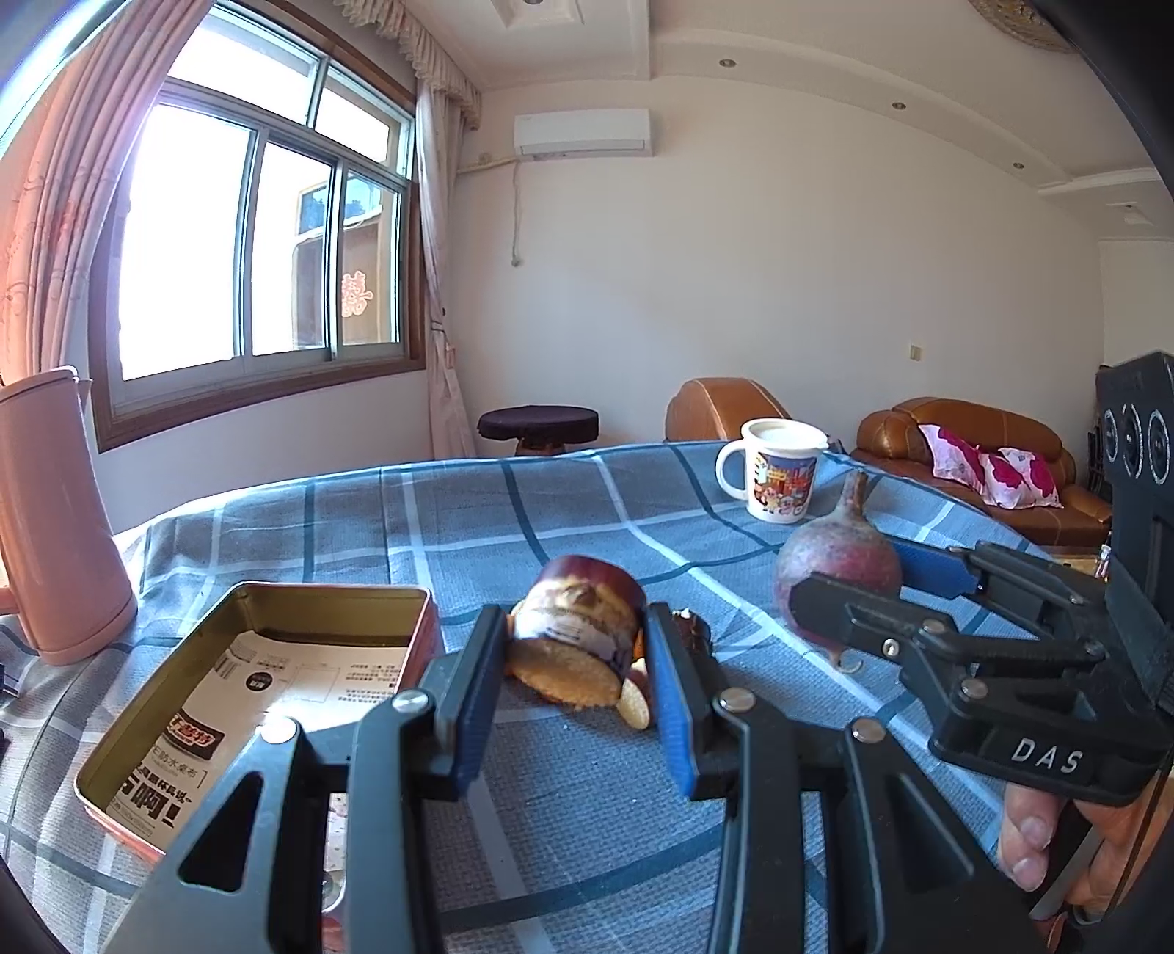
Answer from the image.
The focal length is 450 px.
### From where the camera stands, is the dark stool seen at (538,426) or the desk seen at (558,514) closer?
the desk

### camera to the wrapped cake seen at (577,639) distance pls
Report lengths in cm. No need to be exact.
approx. 10 centimetres

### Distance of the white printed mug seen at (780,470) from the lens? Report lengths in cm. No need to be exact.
approx. 43 centimetres

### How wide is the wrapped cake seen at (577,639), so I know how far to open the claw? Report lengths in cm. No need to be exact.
approx. 3 centimetres

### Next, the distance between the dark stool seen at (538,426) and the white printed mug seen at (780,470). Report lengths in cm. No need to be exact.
approx. 170 centimetres

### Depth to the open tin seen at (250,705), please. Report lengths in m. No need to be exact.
approx. 0.19 metres

